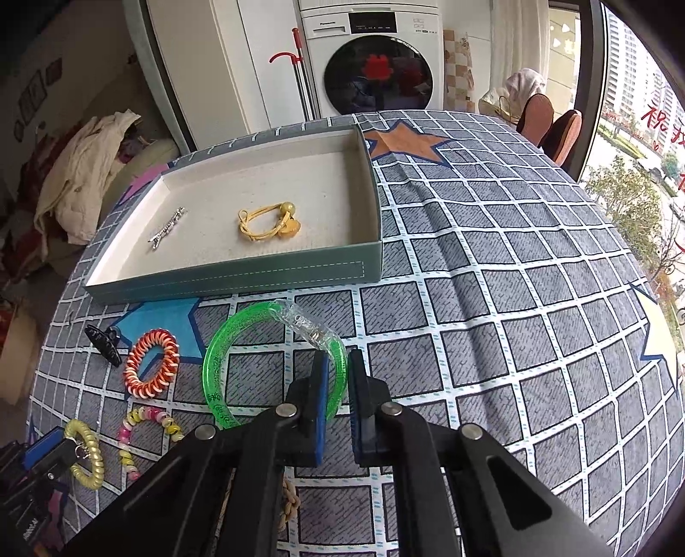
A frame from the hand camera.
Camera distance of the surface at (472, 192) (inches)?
9 inches.
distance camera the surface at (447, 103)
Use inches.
38 inches.
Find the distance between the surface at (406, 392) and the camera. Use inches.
5 inches.
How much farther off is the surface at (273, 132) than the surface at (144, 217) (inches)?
4 inches.
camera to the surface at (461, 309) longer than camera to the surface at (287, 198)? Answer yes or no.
No.
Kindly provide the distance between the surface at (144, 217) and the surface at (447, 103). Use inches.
53 inches.
